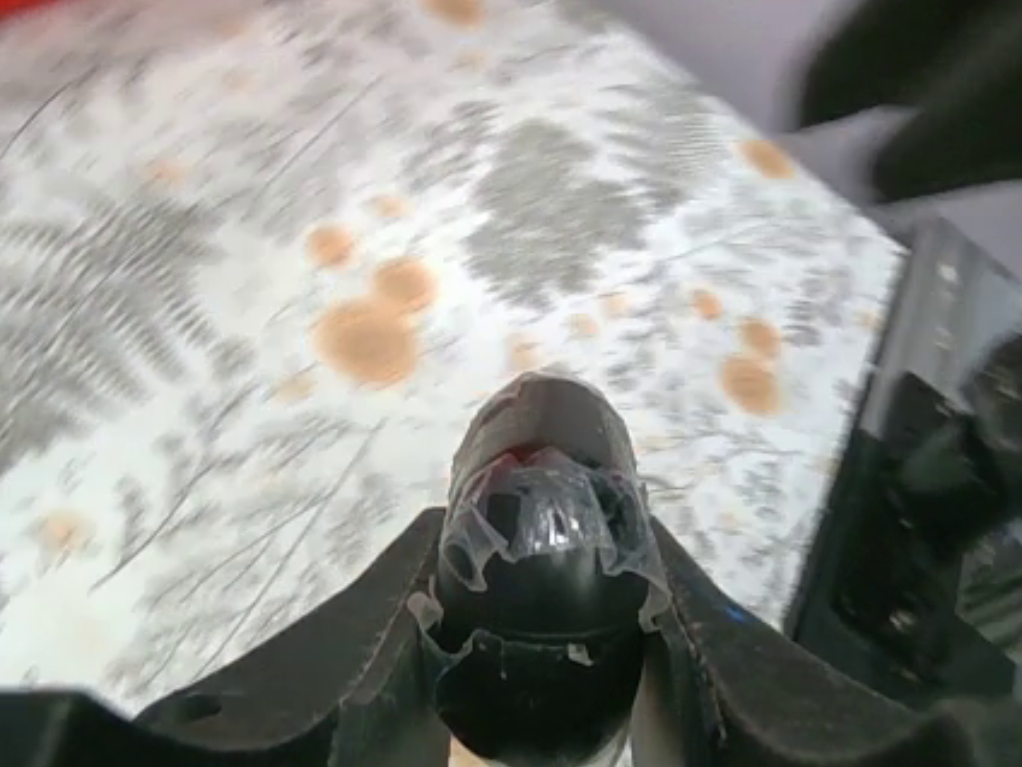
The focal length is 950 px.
the glossy black pebble-shaped charging case seen at 550,461 est. width (meters) = 0.026
